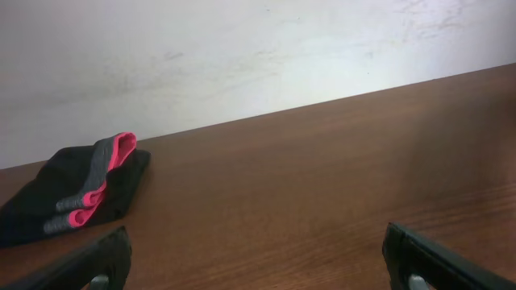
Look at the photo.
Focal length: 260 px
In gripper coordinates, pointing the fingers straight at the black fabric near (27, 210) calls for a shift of 12.5 inches to the left and 6.5 inches down.
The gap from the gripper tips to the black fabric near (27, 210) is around 16.2 inches.
